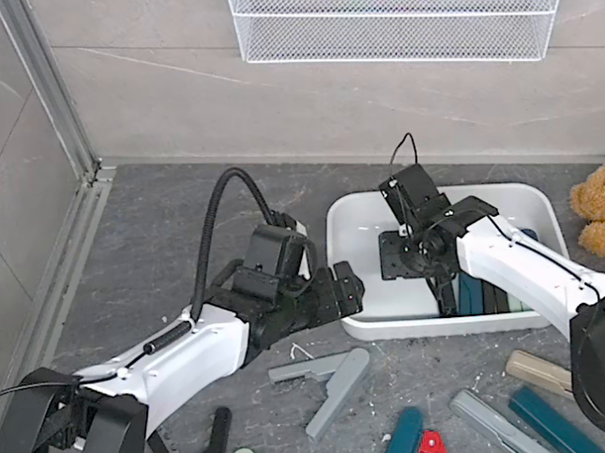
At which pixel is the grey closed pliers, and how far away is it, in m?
(523, 445), 0.865 m
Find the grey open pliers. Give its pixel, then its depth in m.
(347, 369), 0.953 m
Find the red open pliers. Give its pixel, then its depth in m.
(431, 447), 0.875 m
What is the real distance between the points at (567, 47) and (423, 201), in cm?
42.8
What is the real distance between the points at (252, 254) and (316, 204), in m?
0.457
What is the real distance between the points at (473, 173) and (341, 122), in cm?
25.1
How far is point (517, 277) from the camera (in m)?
0.696
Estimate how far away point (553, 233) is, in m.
1.047
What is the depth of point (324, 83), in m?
1.147
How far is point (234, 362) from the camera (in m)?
0.645
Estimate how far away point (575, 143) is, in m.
1.253
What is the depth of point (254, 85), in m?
1.148
